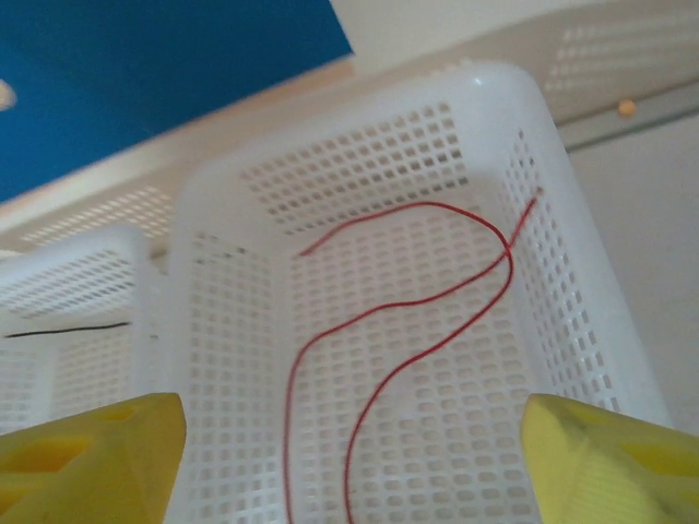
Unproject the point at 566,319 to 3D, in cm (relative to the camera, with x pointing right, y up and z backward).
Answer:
(11.8, -3.1, -22.9)

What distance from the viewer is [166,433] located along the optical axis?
0.286ft

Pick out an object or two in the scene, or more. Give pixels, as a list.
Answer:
- red cable (440,295)

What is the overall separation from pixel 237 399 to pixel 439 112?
24.4 centimetres

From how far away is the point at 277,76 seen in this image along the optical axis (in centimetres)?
29.2

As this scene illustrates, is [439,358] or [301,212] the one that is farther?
[301,212]

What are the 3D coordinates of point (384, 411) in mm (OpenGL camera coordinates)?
(27, -108, -311)

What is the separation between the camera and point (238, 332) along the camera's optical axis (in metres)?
0.33

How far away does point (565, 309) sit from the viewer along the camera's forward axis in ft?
0.75

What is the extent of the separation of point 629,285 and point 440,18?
8.48 inches

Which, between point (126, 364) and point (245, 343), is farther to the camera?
point (126, 364)

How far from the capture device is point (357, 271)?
1.175 feet

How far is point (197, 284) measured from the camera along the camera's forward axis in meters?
0.31

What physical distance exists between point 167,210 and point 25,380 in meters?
0.23

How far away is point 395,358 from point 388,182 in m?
0.14

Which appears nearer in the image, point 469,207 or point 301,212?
point 469,207

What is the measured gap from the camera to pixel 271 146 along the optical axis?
31.2 centimetres

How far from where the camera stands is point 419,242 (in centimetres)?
34.6
